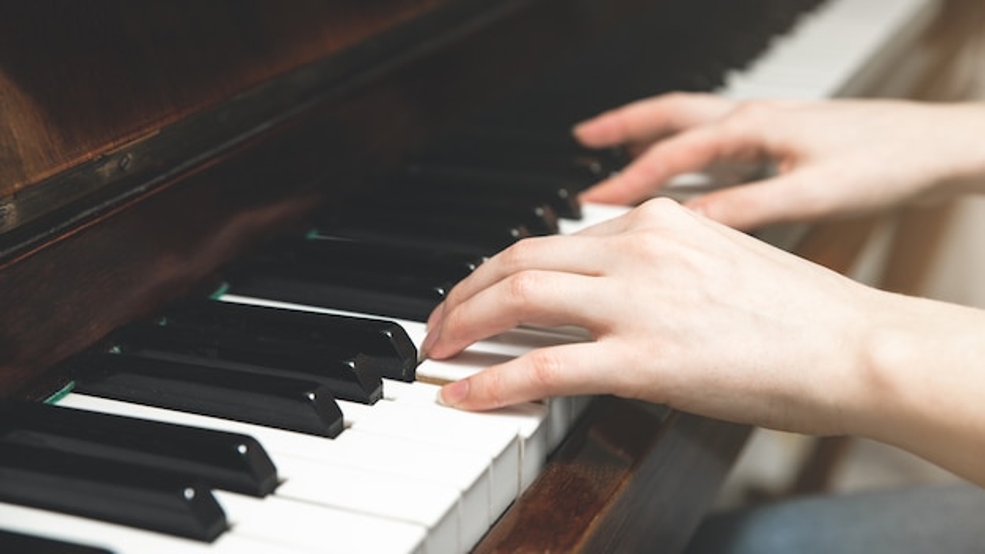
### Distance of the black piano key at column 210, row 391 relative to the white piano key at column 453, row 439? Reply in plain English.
About 75 mm.

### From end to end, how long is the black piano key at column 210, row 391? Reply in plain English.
Maybe 80 mm.

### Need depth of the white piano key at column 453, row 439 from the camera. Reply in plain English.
Close to 449 mm.

